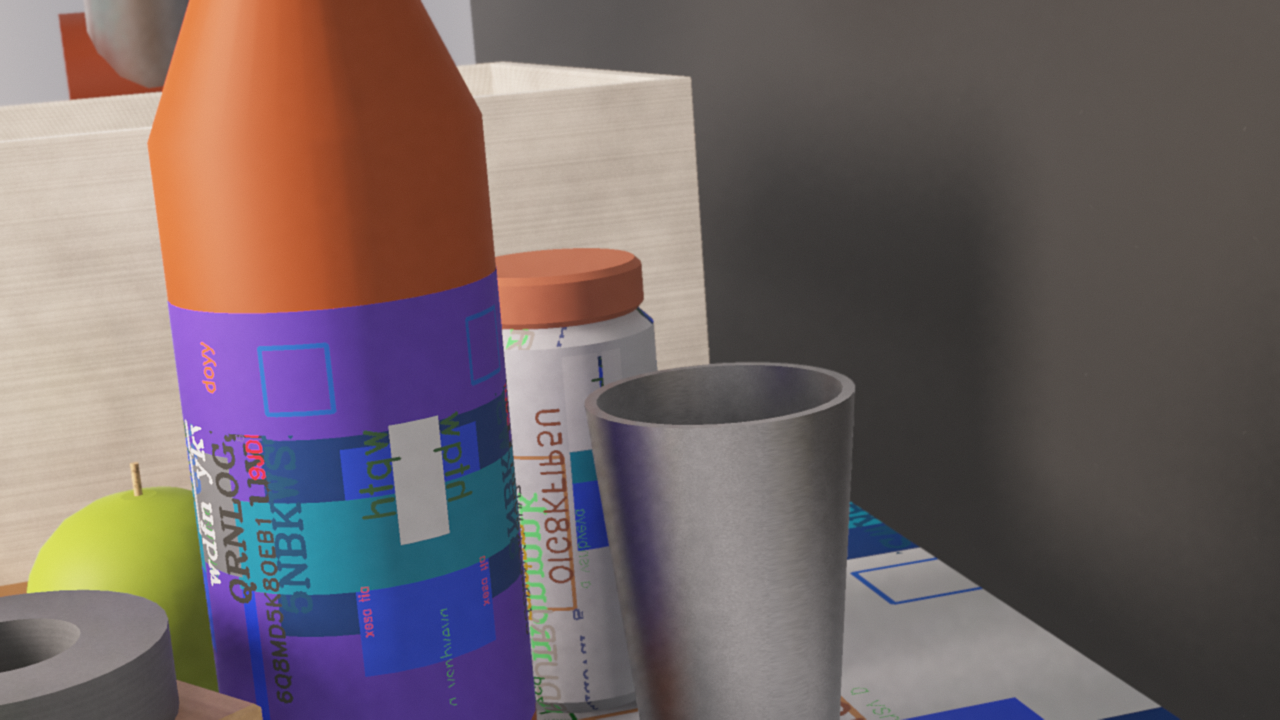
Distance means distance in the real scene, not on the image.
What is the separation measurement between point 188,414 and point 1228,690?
0.51 metres

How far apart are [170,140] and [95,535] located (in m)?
0.18

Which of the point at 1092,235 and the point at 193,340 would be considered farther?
the point at 1092,235

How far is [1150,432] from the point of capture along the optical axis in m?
0.78

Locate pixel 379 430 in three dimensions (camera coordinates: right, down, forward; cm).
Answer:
(-5.7, 1.5, 38.4)

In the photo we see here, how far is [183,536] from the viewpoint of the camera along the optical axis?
1.724 feet

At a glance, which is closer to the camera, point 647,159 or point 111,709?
point 111,709

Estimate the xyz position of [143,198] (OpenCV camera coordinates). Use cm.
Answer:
(-19.1, -6.2, 67.8)

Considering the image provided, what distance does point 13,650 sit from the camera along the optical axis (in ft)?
1.25

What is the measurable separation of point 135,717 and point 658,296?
0.43 meters

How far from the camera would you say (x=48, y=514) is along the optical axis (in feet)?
2.25

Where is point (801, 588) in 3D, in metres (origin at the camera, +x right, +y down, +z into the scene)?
(0.039, 0.055, 0.423)

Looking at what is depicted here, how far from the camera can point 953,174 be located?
0.93 m

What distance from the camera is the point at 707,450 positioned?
40.8 cm

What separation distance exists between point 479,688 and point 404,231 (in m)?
0.11

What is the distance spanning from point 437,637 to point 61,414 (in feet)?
1.11

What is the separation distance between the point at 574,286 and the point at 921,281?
1.703ft

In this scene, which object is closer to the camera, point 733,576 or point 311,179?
point 311,179

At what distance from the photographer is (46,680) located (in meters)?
0.34

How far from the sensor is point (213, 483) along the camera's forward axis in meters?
0.40

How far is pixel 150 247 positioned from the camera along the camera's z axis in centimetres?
68.2

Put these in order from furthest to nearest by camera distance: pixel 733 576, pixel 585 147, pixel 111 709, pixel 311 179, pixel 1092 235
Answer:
pixel 1092 235, pixel 585 147, pixel 733 576, pixel 311 179, pixel 111 709

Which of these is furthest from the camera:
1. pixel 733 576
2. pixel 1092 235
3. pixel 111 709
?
pixel 1092 235
